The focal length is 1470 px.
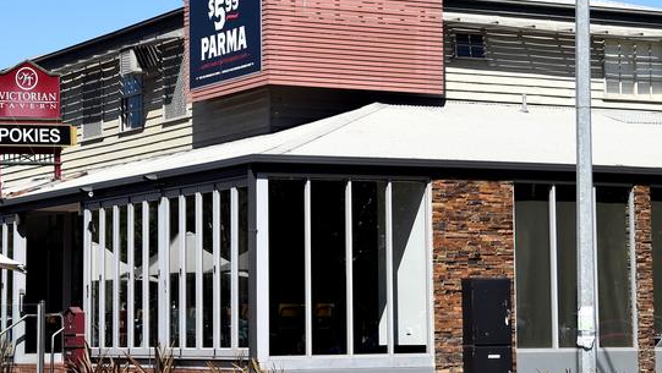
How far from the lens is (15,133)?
3419cm

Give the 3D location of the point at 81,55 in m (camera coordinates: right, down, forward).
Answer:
(-6.07, -3.18, 35.75)

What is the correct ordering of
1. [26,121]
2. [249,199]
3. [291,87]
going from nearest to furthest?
1. [249,199]
2. [291,87]
3. [26,121]

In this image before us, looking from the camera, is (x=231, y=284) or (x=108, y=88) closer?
(x=231, y=284)

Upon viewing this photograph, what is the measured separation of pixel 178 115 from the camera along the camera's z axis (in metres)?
31.9

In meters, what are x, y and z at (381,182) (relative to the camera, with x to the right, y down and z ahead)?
(0.83, -0.06, 24.30)

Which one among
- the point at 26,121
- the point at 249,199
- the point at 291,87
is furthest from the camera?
the point at 26,121

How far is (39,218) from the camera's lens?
33873 millimetres

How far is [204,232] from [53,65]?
530 inches

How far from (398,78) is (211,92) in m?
3.80

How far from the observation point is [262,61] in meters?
27.8

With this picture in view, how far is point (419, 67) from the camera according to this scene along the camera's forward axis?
29075 mm

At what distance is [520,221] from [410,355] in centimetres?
315

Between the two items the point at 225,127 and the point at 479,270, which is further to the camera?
the point at 225,127

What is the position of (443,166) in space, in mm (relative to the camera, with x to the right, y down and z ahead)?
(1881, -327, 24470)

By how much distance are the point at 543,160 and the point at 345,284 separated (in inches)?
169

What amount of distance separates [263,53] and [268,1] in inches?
40.0

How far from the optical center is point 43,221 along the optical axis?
3397 cm

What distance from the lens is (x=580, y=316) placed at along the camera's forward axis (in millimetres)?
18346

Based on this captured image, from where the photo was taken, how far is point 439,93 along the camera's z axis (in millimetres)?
29242

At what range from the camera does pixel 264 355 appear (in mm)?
23000

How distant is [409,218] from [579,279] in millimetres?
6280

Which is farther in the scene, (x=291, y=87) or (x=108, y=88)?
(x=108, y=88)
